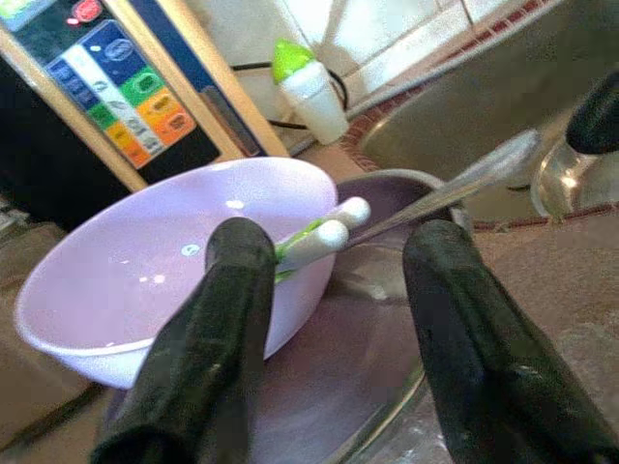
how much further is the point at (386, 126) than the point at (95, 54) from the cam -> 123 millimetres.
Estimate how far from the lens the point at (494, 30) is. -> 423 millimetres.
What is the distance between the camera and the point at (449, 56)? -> 432 millimetres.
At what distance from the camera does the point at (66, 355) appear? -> 129 millimetres.
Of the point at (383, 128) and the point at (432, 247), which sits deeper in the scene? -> The point at (383, 128).
